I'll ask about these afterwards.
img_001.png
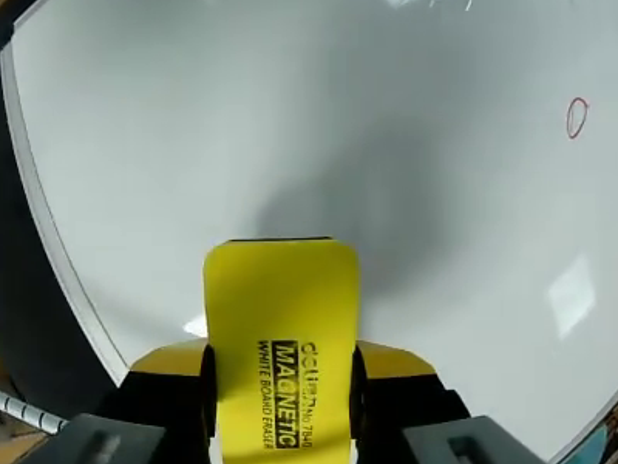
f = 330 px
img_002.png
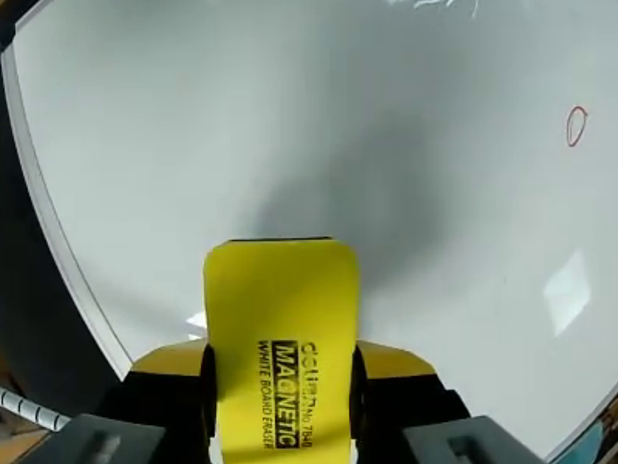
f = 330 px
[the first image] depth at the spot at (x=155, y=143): 15.9 centimetres
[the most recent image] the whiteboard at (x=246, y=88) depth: 16.2 centimetres
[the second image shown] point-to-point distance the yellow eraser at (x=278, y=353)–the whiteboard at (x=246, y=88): 13.5 centimetres
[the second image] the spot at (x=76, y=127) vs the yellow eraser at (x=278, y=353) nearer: the yellow eraser at (x=278, y=353)
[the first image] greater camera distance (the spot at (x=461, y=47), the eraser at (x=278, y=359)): the spot at (x=461, y=47)
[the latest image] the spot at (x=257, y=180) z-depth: 16.5 centimetres
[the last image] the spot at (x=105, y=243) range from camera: 16.4 centimetres
